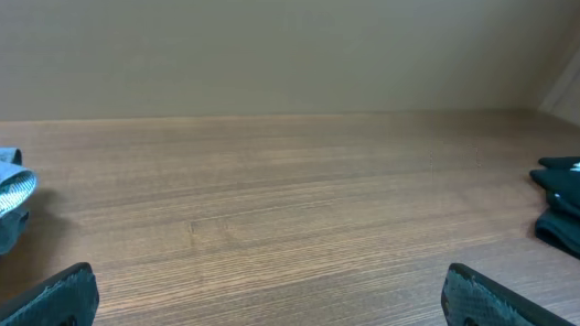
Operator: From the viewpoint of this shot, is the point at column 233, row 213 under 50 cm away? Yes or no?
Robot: yes
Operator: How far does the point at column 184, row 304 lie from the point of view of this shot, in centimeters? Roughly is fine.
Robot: I'd estimate 29 cm.
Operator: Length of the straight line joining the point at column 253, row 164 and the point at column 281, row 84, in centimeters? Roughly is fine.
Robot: Estimated: 21 cm.
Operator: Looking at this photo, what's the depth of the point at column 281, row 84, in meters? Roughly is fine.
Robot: I'd say 0.65 m.
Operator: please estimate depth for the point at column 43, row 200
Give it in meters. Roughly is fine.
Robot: Close to 0.37 m.
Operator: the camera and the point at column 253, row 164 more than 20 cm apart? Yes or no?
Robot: yes
